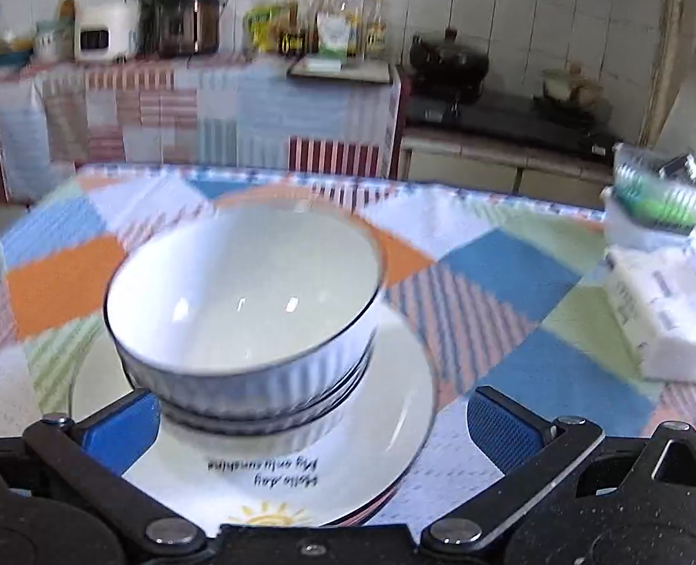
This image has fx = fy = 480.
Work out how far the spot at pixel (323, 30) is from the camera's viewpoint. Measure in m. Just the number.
1.44
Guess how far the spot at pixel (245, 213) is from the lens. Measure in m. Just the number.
0.24
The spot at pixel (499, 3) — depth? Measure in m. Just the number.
1.43
